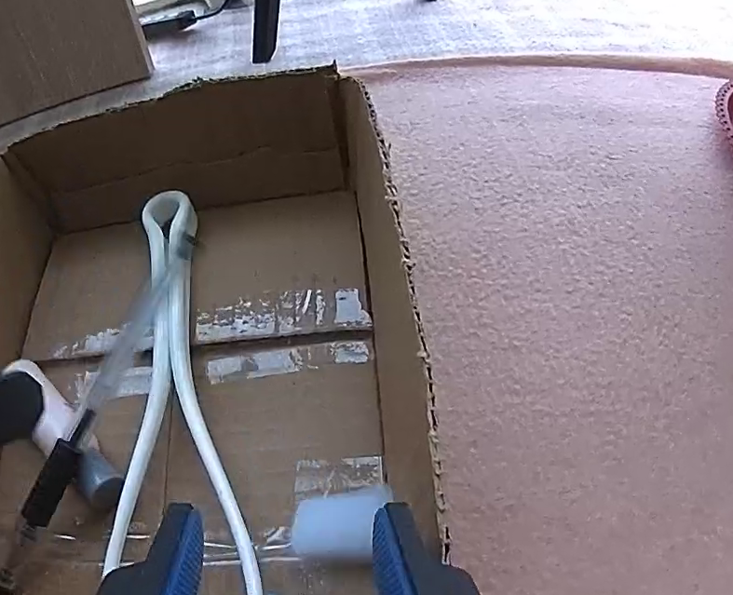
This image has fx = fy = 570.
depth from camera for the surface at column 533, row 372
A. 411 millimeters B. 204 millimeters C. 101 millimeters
B
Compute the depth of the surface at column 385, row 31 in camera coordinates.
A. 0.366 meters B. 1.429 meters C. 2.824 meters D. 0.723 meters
A
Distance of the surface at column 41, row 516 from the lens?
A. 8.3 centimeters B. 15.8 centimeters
B
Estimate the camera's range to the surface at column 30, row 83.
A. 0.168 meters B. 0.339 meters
B
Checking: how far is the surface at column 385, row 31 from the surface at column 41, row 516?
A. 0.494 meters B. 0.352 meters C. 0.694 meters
B
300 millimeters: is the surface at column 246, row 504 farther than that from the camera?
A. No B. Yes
A
